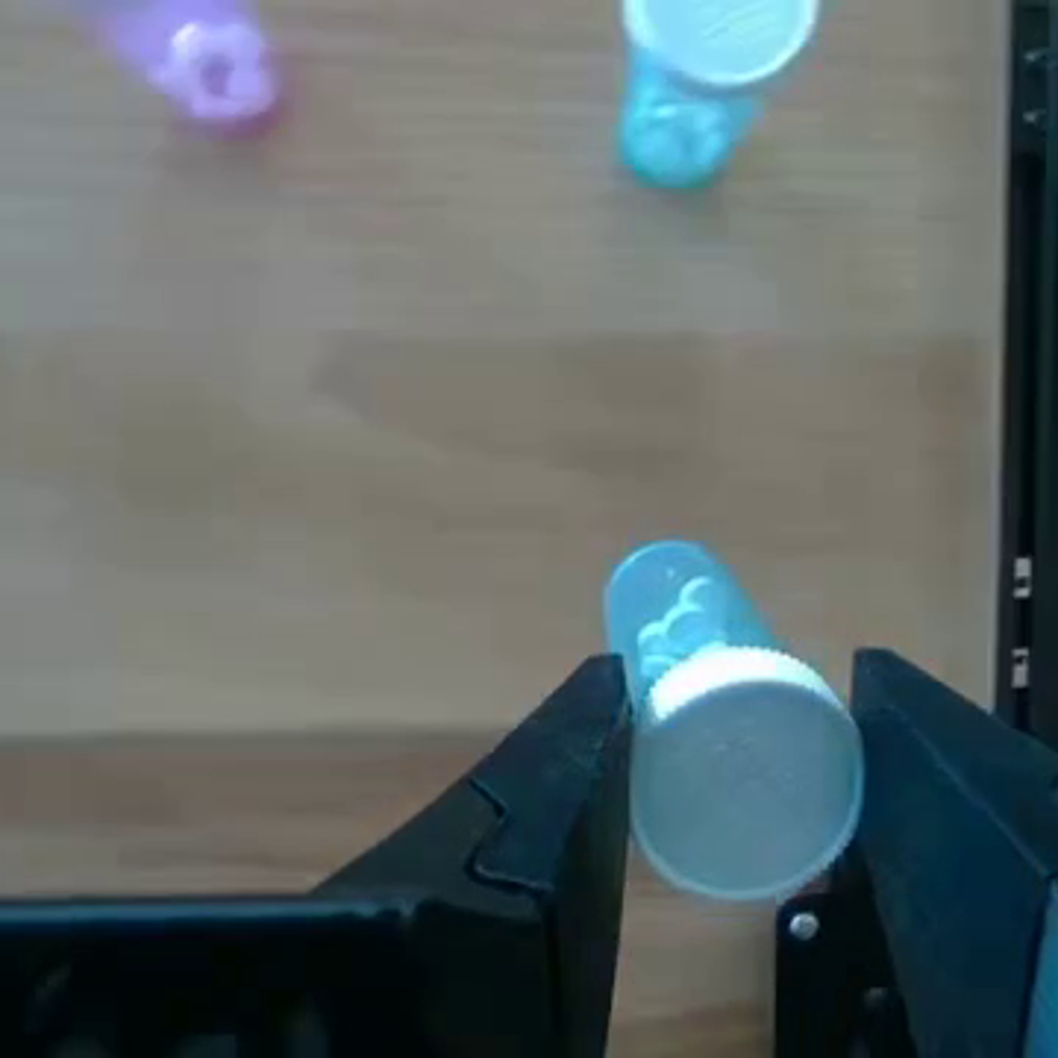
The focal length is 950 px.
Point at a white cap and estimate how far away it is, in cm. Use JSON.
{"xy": [747, 747], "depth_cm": 9.2}
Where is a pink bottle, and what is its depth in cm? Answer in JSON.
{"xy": [227, 101], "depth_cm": 17.8}
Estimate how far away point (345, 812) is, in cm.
34.4
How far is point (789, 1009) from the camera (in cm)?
34.2
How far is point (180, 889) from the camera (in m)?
0.340
